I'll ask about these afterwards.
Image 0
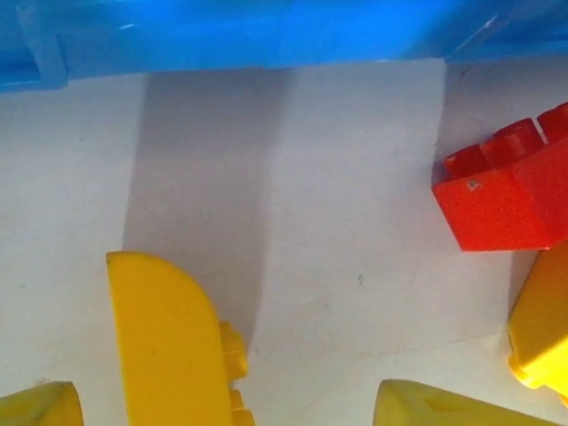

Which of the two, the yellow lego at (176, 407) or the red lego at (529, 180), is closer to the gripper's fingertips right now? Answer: the yellow lego
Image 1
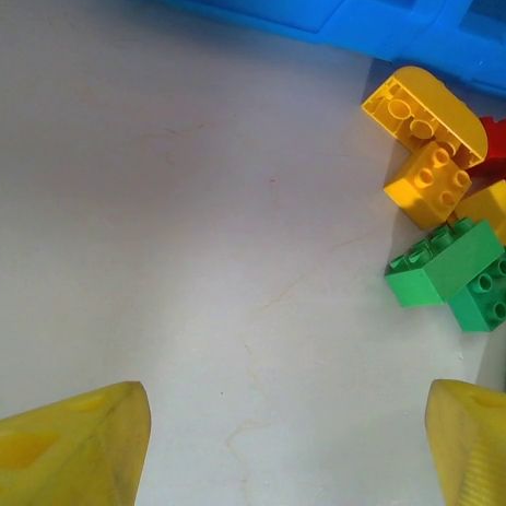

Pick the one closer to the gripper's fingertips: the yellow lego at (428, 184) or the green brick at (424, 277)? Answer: the green brick
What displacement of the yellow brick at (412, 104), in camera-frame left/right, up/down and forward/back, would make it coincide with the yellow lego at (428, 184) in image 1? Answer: right 0.6 centimeters, down 4.1 centimeters, back 0.5 centimeters
